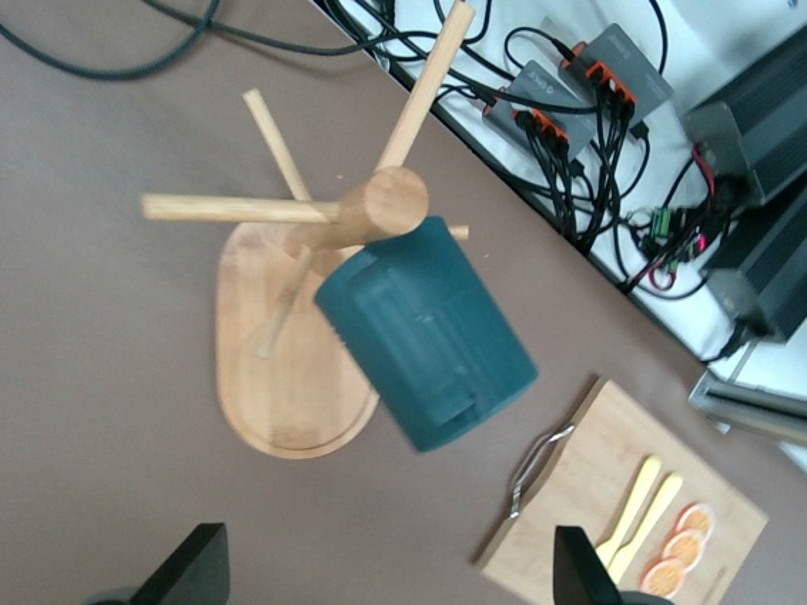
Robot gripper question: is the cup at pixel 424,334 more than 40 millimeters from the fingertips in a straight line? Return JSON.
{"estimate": true}
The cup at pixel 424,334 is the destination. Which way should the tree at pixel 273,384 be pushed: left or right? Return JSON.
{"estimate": "right"}
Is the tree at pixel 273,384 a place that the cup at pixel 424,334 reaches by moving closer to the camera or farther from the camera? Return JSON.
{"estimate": "farther"}
